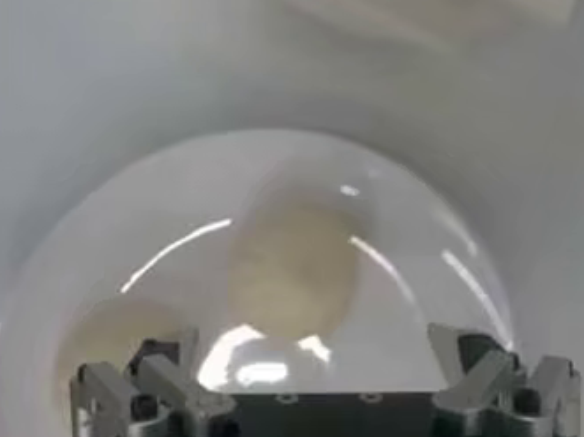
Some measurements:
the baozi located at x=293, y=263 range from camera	352 millimeters
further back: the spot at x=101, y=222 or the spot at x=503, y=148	The spot at x=503, y=148
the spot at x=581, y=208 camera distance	383 millimeters
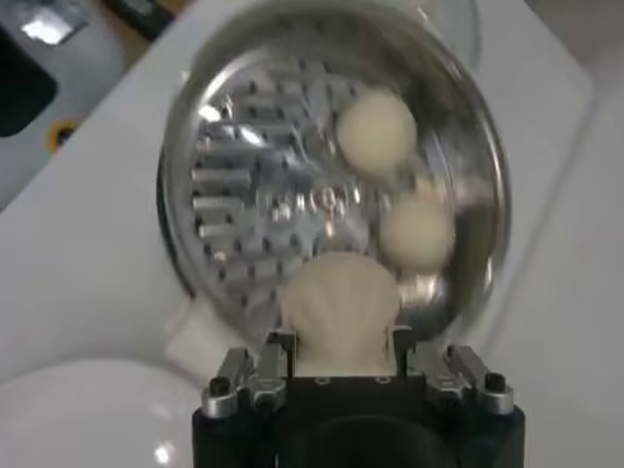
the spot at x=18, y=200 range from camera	431 millimeters
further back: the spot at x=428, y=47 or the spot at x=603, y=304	The spot at x=603, y=304
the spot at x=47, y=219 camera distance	437 millimeters
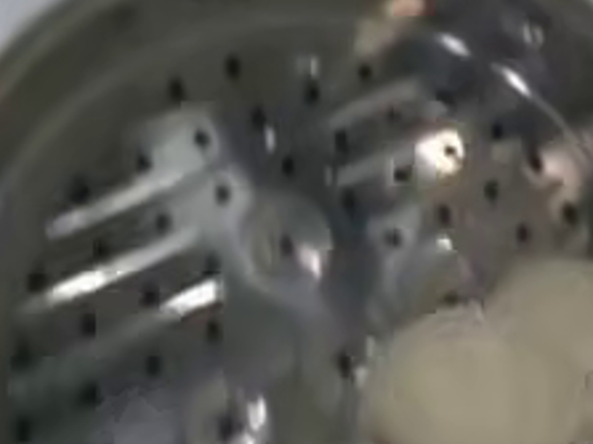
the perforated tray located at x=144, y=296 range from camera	341 millimeters
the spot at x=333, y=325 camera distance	347 millimeters
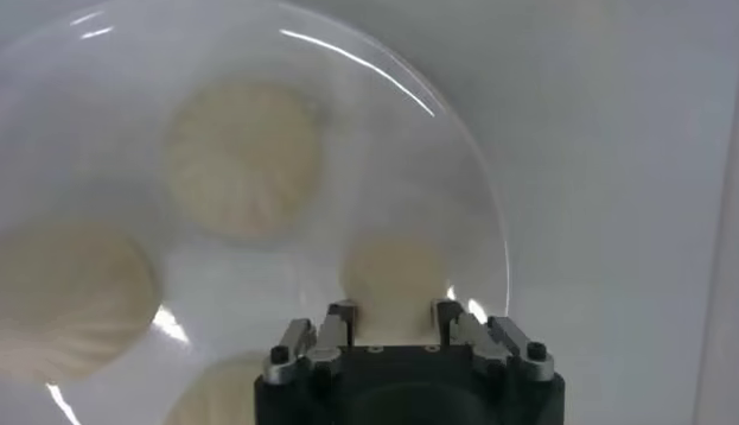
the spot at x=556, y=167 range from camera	254 millimeters
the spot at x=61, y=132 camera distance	228 millimeters
